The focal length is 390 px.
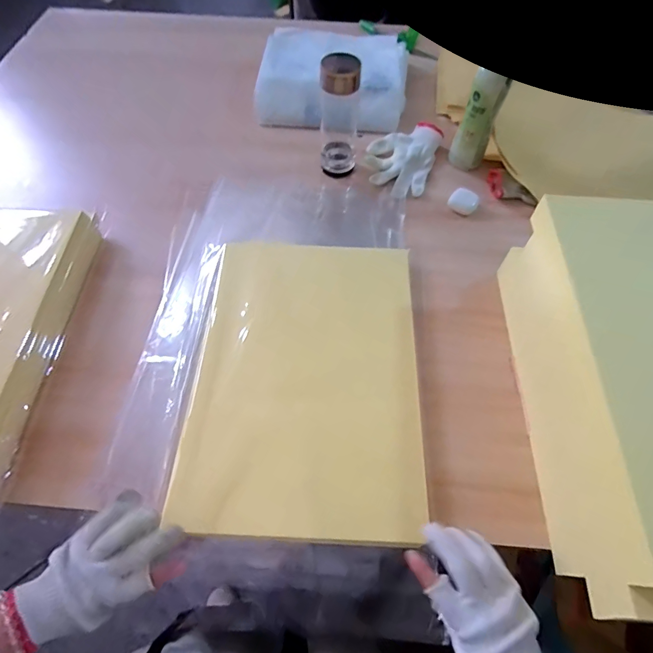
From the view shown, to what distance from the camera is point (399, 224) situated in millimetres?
675

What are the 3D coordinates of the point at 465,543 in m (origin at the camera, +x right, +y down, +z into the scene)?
(0.146, 0.226, 0.404)

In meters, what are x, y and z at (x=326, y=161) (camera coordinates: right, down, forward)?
(0.000, -0.315, 0.738)

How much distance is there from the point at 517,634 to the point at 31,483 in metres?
0.57

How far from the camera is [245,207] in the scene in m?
0.69

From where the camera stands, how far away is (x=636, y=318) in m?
0.55

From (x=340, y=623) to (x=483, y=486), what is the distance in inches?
8.96

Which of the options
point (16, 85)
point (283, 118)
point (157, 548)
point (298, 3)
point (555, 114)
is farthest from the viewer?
point (298, 3)

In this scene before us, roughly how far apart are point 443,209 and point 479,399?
352 mm

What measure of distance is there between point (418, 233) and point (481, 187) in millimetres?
170

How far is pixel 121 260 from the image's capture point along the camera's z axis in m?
0.64

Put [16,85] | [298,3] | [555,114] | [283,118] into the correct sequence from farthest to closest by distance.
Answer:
[298,3] → [16,85] → [283,118] → [555,114]

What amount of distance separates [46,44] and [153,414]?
100.4cm

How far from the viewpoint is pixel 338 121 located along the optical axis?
2.254 feet

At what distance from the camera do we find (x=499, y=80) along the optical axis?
60.8 centimetres

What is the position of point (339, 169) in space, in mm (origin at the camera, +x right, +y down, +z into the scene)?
(24, -302, 741)

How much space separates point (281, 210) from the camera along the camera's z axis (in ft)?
2.25

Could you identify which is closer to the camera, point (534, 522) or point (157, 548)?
point (157, 548)

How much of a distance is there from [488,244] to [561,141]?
0.23m

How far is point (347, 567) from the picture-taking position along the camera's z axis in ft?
1.48

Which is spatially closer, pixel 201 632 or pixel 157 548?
pixel 157 548

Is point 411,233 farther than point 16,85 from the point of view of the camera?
No

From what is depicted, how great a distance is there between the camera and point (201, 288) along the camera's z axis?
59.9cm
